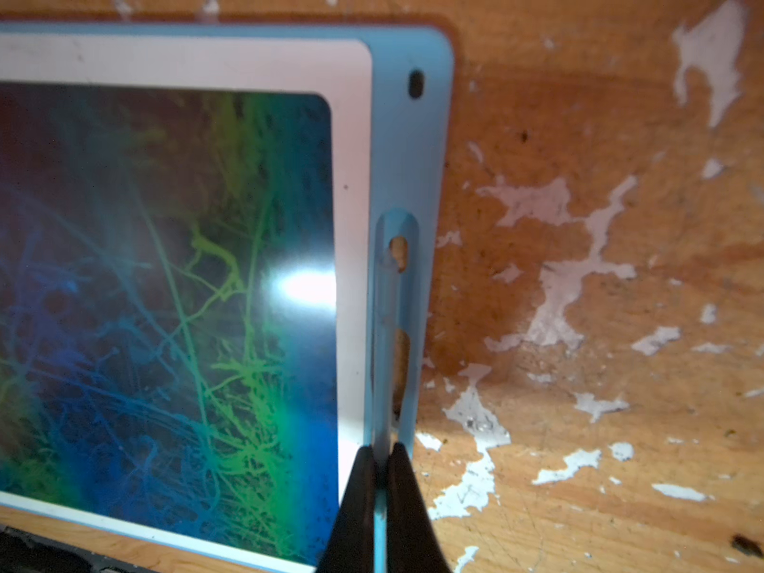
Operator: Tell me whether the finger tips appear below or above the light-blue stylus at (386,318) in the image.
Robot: In the image, the finger tips are below the light-blue stylus at (386,318).
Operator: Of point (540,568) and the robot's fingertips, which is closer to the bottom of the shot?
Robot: Point (540,568) is closer to the bottom edge than the robot's fingertips.
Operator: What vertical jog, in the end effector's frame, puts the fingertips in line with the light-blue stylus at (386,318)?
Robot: It's 40 mm up in the gripper's frame.
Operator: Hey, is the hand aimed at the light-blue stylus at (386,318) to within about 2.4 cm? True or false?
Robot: False
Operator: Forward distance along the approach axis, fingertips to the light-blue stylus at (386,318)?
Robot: Roughly 12 mm ahead of the tips.
